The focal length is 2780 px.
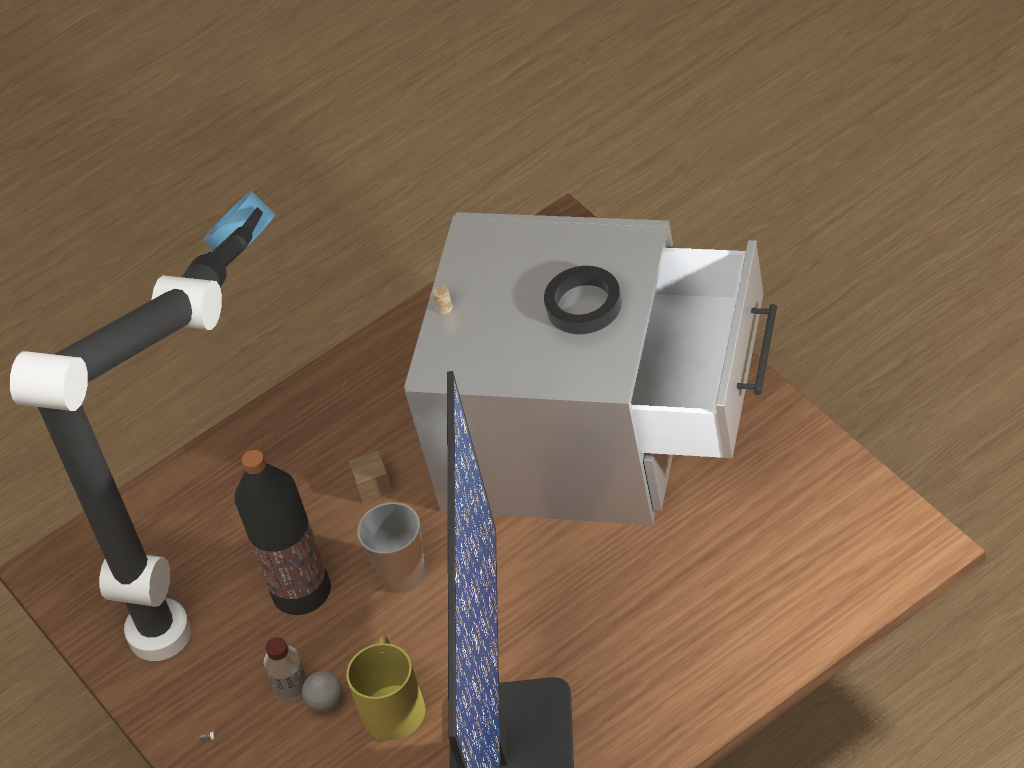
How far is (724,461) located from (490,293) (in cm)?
42.9

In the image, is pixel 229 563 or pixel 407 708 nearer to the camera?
pixel 407 708

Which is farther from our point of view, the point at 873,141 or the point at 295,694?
the point at 873,141

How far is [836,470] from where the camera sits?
4.02 m

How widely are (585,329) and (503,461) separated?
0.23 meters

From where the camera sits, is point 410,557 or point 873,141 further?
point 873,141

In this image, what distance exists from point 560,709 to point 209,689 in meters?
0.51

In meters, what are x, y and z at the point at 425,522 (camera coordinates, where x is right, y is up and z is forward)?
(-0.127, -0.203, 4.076)

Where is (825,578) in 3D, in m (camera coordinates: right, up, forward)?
(0.440, -0.273, 3.899)

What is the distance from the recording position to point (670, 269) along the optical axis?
4042 millimetres

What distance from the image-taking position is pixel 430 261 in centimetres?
553.0

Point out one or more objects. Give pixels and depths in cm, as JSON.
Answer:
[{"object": "cylinder", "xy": [442, 299], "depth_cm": 393.0}, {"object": "mug", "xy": [386, 691], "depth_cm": 388.9}]

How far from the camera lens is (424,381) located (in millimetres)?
3880

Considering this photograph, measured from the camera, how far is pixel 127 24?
241.58 inches

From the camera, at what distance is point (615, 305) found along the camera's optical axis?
152.95 inches

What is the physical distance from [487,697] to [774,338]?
1832 mm

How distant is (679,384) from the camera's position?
397.4 centimetres

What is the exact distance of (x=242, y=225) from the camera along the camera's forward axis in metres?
4.03
